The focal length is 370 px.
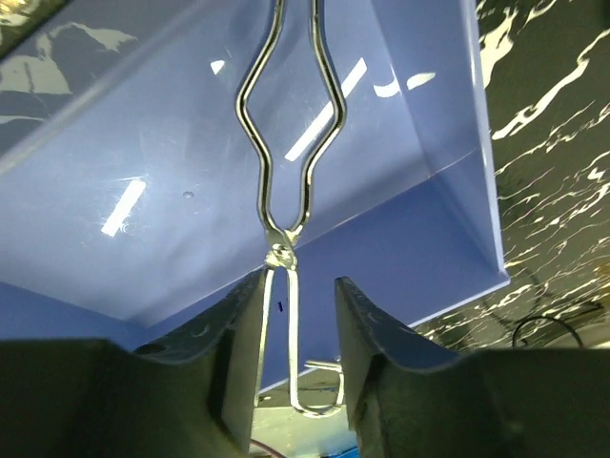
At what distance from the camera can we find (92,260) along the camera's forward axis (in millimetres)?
194

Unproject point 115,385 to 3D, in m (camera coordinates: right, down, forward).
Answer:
(-0.022, 0.017, 0.042)

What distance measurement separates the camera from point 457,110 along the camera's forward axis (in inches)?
4.12

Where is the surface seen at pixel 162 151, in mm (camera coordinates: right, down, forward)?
(-60, -34, 155)

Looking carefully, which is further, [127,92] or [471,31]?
[127,92]

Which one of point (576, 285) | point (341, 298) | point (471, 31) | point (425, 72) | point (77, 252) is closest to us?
point (471, 31)

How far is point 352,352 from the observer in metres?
0.119

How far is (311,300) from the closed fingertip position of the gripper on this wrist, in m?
0.064

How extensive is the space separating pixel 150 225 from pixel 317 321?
10.0 cm

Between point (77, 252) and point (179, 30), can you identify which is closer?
point (179, 30)

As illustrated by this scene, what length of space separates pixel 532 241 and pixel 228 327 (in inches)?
12.31

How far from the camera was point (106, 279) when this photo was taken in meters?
0.209

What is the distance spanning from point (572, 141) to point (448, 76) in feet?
0.587

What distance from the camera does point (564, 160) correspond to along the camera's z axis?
239 millimetres

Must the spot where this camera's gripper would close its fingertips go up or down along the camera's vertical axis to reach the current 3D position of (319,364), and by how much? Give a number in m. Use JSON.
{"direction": "down", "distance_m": 0.048}

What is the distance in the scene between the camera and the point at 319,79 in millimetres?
149

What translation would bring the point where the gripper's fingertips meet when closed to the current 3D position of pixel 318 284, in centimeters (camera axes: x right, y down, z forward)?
(0.9, 1.0, 6.3)

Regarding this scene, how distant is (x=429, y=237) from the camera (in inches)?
7.68

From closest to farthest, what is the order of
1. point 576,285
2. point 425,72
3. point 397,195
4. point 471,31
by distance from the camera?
point 471,31 < point 425,72 < point 397,195 < point 576,285

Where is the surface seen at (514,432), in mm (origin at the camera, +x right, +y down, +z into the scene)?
(21, 21, 38)

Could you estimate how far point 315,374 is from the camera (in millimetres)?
429

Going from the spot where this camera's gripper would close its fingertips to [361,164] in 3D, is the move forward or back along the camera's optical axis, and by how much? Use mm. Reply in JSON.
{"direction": "forward", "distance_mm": 43}

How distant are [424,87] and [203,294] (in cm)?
18.4

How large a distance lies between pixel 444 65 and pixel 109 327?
238mm

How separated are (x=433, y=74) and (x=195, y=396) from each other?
4.15 inches

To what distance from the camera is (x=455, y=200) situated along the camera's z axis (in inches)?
7.18

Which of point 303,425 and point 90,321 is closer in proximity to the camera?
point 90,321
